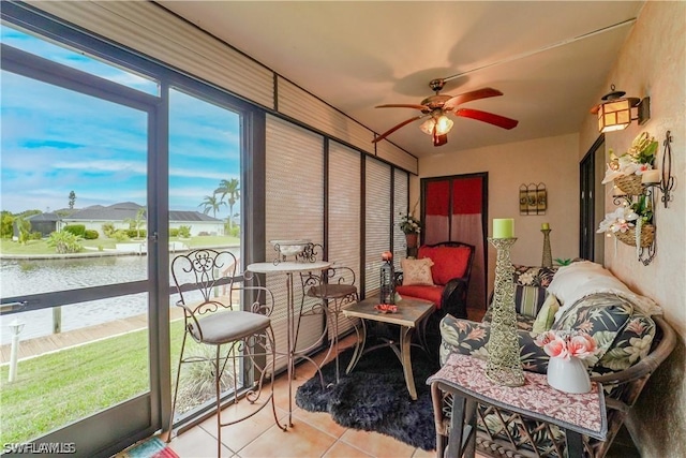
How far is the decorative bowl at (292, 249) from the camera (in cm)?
204.9
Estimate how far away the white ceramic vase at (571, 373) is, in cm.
95.9
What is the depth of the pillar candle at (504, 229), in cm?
107.2
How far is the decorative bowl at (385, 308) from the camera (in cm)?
228.5
